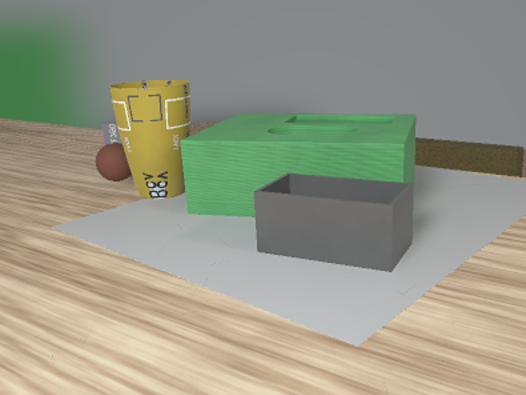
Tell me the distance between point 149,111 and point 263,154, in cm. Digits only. 13
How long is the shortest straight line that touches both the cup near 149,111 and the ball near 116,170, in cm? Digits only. 3
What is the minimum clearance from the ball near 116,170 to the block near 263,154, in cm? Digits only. 11
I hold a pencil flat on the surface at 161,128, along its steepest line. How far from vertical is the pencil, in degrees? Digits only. 6
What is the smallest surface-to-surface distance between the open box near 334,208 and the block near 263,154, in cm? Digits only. 2
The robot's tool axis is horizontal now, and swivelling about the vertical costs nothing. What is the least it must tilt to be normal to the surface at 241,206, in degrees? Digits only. 0
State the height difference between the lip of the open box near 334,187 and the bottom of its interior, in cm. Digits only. 5
